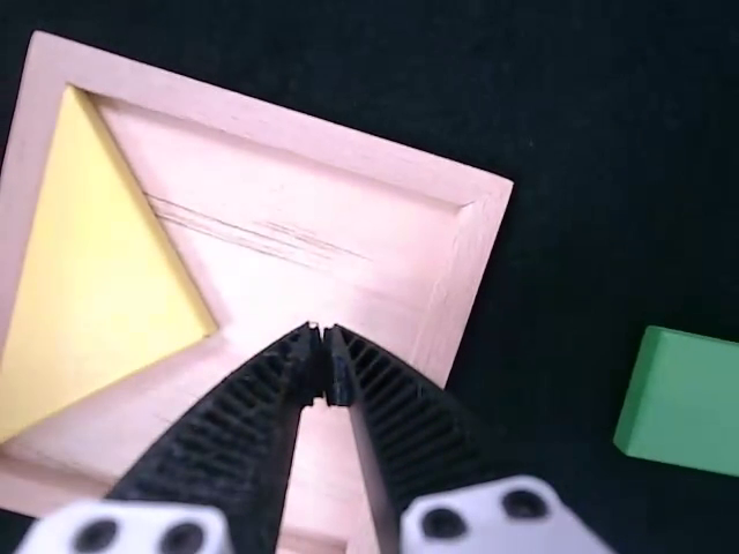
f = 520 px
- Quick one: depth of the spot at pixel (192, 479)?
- 8.4 cm
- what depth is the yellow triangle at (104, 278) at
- 13.4 cm
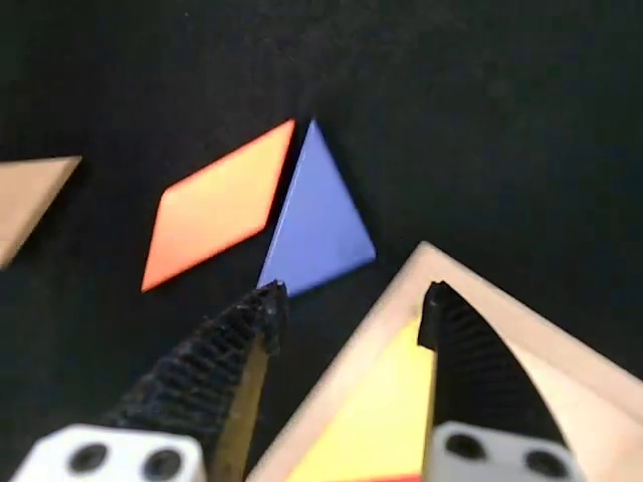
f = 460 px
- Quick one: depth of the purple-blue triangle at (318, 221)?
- 15.6 cm
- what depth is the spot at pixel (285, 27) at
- 14.3 cm
